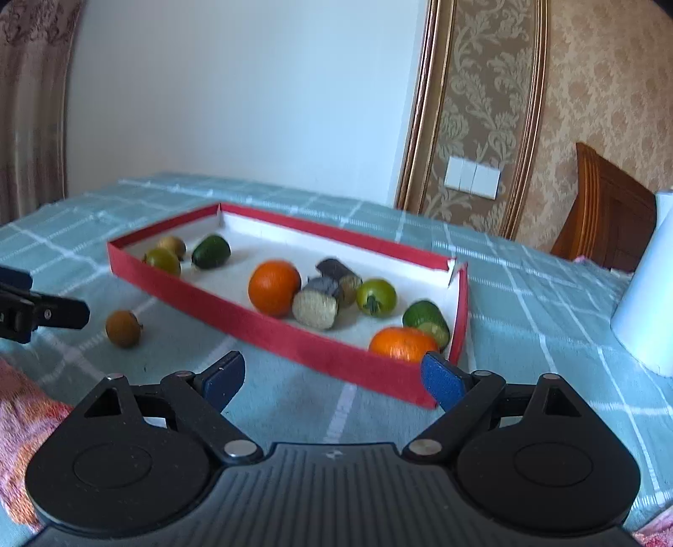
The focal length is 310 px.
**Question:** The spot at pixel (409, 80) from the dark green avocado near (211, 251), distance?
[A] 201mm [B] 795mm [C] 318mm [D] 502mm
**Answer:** B

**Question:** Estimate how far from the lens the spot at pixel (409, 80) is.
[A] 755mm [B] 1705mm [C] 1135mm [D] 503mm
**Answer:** A

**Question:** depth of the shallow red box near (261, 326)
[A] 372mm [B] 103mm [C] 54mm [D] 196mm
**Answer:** D

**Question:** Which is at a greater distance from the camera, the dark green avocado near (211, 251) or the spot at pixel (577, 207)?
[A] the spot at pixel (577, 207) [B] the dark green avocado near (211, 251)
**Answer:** A

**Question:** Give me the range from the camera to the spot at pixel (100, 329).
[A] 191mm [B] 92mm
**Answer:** A

